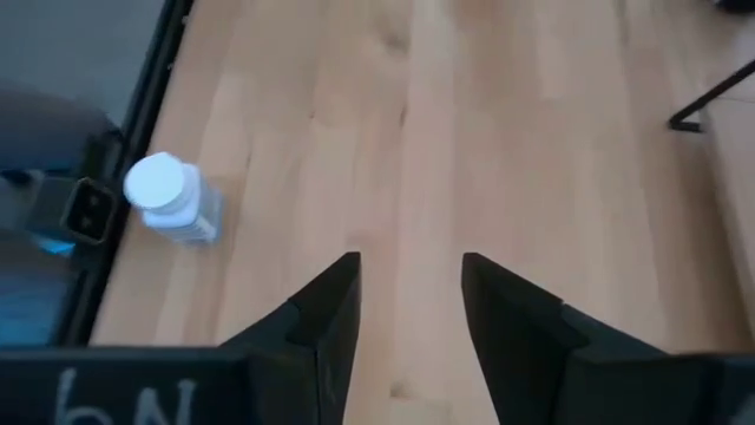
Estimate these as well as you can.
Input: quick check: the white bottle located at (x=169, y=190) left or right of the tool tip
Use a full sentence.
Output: To center on the white bottle located at (x=169, y=190), the arm must translate left.
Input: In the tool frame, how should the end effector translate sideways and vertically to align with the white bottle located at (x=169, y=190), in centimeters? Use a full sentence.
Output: The gripper should go 14.9 cm to the left and 2.1 cm down.
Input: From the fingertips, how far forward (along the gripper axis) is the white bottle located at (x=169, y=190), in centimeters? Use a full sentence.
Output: For the fingertips to be even with the white bottle located at (x=169, y=190), the arm must advance 15.0 cm.
